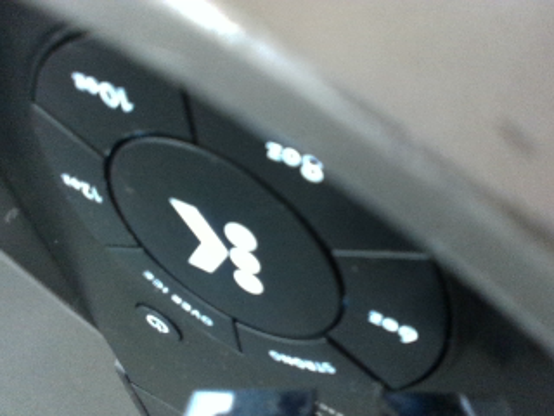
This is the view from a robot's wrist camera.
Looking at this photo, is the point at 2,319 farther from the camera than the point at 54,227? yes
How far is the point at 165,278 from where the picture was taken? roughly 9.5 cm
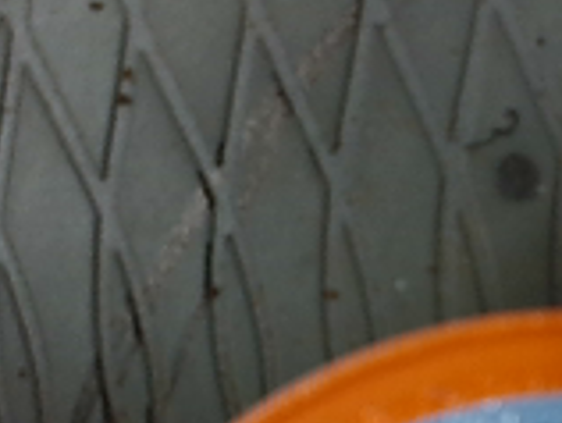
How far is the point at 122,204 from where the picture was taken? roughly 9.7 cm
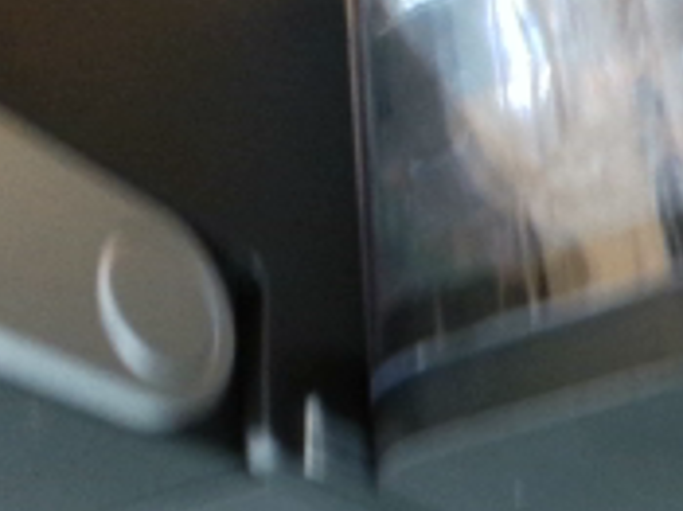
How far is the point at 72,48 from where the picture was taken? roughly 17.6 cm
